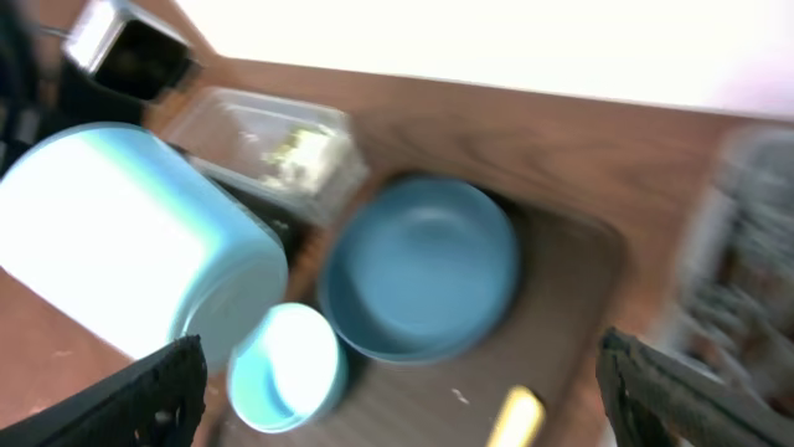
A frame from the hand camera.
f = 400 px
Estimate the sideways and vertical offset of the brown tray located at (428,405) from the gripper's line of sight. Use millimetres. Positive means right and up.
(31, -237)
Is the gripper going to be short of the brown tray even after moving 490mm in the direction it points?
No
